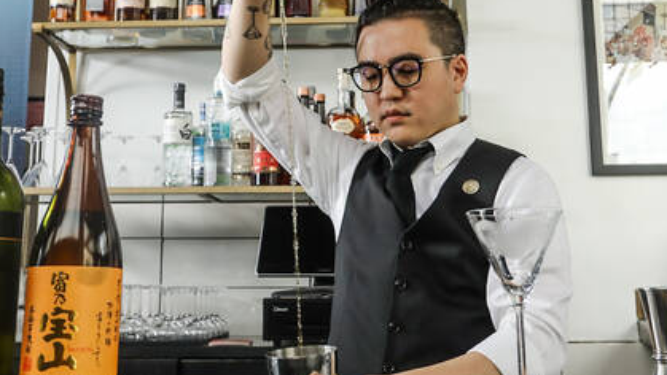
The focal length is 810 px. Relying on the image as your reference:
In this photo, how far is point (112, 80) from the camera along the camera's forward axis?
8.82 feet

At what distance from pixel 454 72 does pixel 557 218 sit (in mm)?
743

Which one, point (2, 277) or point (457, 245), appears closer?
point (2, 277)

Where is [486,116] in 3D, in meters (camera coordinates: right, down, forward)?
(0.44, -0.20, 2.31)

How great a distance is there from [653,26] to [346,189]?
1.26 m

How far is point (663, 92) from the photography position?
2274mm

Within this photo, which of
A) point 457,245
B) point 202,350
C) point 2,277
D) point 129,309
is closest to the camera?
point 2,277

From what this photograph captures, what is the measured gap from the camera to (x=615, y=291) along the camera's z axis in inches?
88.4

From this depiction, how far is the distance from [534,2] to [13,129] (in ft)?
5.20

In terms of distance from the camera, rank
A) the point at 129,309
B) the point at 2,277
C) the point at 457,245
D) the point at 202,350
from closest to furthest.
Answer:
the point at 2,277
the point at 457,245
the point at 202,350
the point at 129,309

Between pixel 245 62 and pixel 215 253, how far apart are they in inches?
51.9

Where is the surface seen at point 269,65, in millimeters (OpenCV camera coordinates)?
(-108, -209, 1393)

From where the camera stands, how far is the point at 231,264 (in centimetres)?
258

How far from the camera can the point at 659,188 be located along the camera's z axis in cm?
226

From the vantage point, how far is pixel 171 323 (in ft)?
7.19

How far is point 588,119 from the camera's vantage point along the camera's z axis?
2281 millimetres

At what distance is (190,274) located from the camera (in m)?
2.59

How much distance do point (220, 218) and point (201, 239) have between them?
0.29 feet

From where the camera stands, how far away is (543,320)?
3.56ft

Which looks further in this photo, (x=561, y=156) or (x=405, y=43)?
(x=561, y=156)

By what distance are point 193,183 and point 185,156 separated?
0.35ft

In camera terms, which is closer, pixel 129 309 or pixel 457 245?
pixel 457 245

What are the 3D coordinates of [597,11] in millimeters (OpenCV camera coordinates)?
(778, -518, 2308)
